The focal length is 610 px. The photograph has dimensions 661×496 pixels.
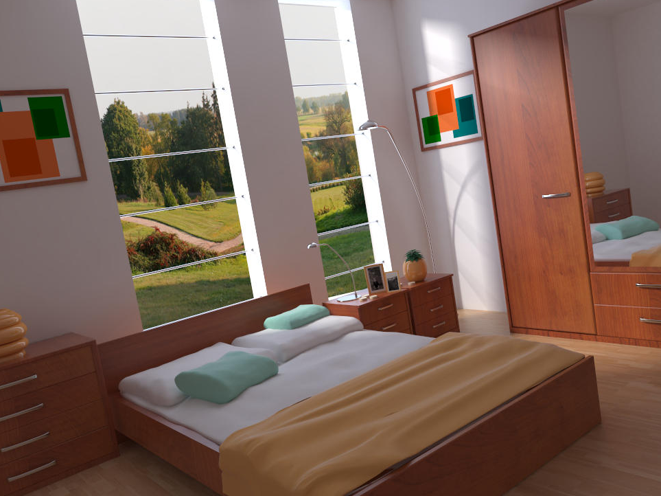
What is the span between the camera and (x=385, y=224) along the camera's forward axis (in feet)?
16.0

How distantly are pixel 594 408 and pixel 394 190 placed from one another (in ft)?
8.92

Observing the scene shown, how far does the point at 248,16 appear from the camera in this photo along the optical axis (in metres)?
4.14

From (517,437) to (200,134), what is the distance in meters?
4.72

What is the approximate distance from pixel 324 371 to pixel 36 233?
68.3 inches

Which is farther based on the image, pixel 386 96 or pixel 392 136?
pixel 386 96

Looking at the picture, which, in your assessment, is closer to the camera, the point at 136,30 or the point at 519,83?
the point at 519,83

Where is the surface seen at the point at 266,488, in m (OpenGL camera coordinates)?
(-0.21, -0.80, -2.02)

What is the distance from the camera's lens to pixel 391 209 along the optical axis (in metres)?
4.94

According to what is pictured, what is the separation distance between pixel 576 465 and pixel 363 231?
15.3 ft

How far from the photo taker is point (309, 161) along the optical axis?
21.6 feet

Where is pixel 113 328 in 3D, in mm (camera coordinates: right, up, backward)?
(-1258, -464, -3537)

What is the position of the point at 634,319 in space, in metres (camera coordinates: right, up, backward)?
(1.73, -0.41, -3.46)

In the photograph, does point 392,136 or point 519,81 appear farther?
point 392,136

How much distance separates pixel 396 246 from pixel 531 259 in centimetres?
131

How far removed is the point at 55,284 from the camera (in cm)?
335

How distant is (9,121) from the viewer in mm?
3219

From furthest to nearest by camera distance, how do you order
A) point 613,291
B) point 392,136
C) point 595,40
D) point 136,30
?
point 136,30
point 392,136
point 613,291
point 595,40

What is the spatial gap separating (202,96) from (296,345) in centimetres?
362

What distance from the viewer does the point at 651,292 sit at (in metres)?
3.35

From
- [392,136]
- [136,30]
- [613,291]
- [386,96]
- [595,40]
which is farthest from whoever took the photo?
[136,30]

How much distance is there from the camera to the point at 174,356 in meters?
3.50

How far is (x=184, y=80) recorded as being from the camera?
6.01 metres
